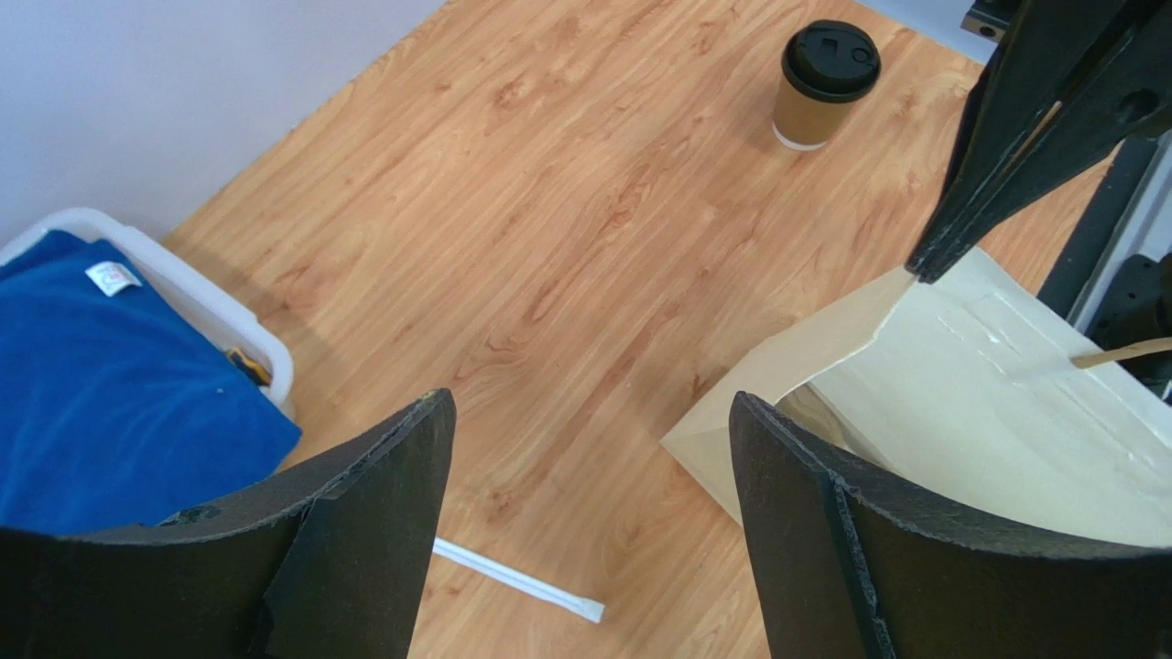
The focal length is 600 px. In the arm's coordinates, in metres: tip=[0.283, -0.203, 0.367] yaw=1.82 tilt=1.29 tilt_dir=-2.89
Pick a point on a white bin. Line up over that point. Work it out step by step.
White bin: pixel (205, 305)
Spot straight below the gripper: (605, 539)
Error right in the image ≈ -0.298 m
Error up in the image ≈ 0.153 m
Image right, in the arm's axes = (cos(yaw), sin(yaw)) = (cos(1.82), sin(1.82)) = (-0.247, 0.969)
Image up, in the arm's axes = (-sin(yaw), cos(yaw)) = (-0.969, -0.247)
Move = error right * image right + error up * image up = -0.298 * (-0.247, 0.969) + 0.153 * (-0.969, -0.247) = (-0.075, -0.327) m
Goal = tip + move = (0.283, -0.203) + (-0.075, -0.327) = (0.208, -0.530) m
Distance to move = sqrt((-0.075)^2 + (-0.327)^2) = 0.335 m
Lined up before moving (within 0.02 m)? 0.335 >= 0.02, so no
